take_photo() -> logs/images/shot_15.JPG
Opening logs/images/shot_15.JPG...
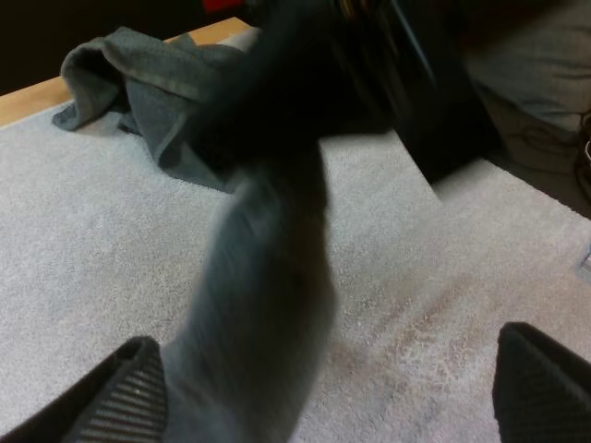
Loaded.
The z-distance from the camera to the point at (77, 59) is 22.3 inches.
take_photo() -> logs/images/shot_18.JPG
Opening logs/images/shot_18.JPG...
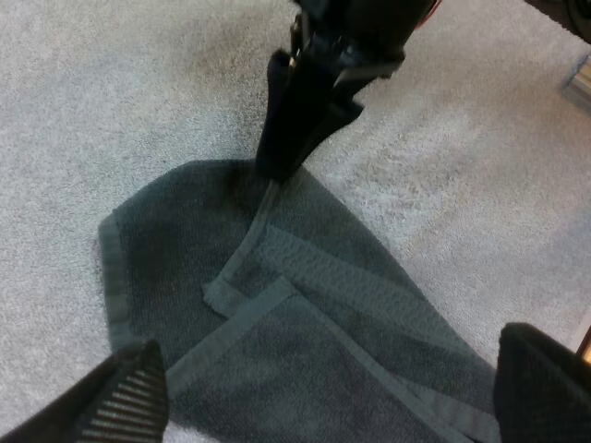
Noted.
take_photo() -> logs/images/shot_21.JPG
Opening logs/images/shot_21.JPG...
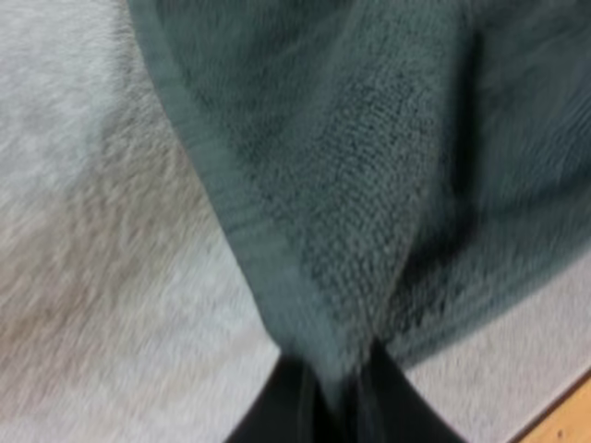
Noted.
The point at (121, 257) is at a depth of 10.3 inches.
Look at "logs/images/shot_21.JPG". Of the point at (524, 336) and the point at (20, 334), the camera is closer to the point at (20, 334).
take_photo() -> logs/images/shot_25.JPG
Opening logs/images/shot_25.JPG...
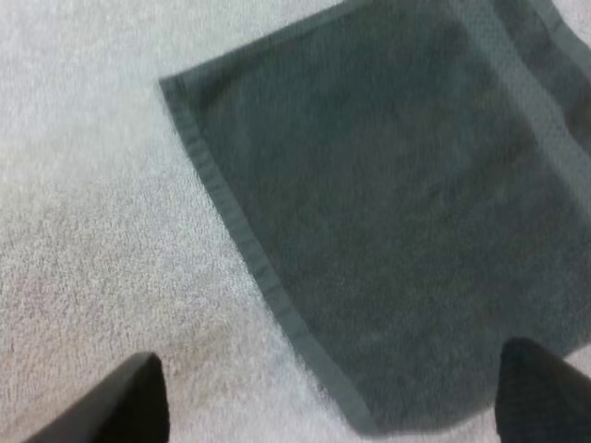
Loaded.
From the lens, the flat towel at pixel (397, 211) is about 14.6 inches away.
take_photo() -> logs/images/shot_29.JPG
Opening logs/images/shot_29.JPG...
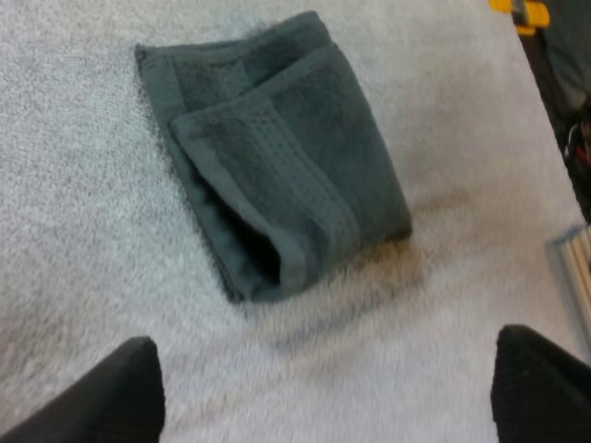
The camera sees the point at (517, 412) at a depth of 3.5 inches.
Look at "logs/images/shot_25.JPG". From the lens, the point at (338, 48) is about 15.2 inches away.
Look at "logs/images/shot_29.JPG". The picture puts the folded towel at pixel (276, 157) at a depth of 13.6 inches.
